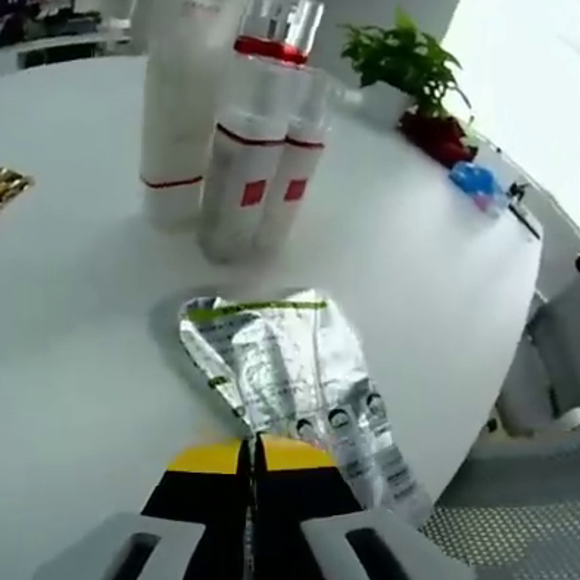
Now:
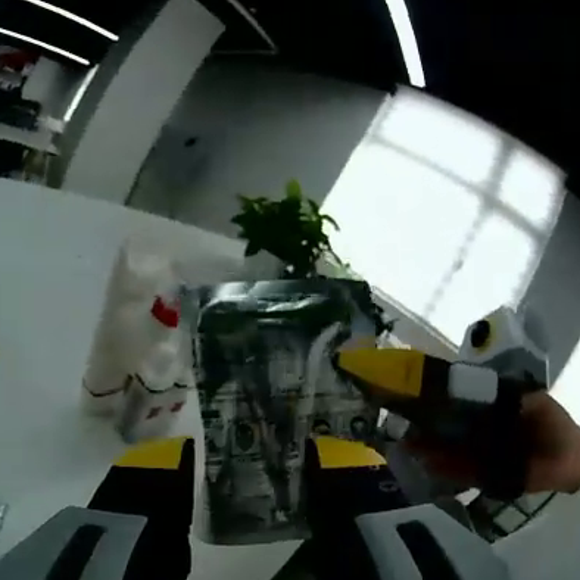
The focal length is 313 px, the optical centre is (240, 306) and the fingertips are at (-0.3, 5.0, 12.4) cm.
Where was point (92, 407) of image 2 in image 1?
[161, 215]
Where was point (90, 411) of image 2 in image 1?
[160, 222]
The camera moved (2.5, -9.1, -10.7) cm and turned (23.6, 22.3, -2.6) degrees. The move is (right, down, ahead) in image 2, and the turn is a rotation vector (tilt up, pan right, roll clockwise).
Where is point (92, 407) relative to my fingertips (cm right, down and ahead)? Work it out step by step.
In image 1: (161, 215)
Lens distortion: too large to triangulate
Depth by eye ≈ 27.8 cm
Right of the camera ≈ -15.0 cm
Down from the camera ≈ 10.1 cm
Offset = (right, down, depth) - fingertips = (-15.0, 10.1, 27.8) - (-0.3, 5.0, 12.4) = (-14.7, 5.1, 15.4) cm
Is that point where the fingertips would close? no
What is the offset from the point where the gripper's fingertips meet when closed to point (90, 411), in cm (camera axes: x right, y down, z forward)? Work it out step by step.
In image 1: (160, 222)
Lens distortion: too large to triangulate
Depth by eye ≈ 28.0 cm
Right of the camera ≈ -15.3 cm
Down from the camera ≈ 10.7 cm
Offset = (right, down, depth) - fingertips = (-15.3, 10.7, 28.0) - (-0.3, 5.0, 12.4) = (-15.0, 5.7, 15.6) cm
Is that point where the fingertips would close? no
